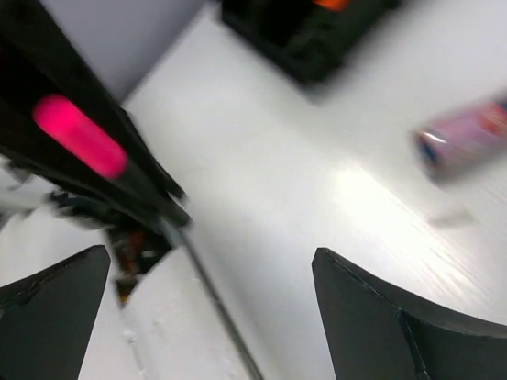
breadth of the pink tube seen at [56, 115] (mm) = 16
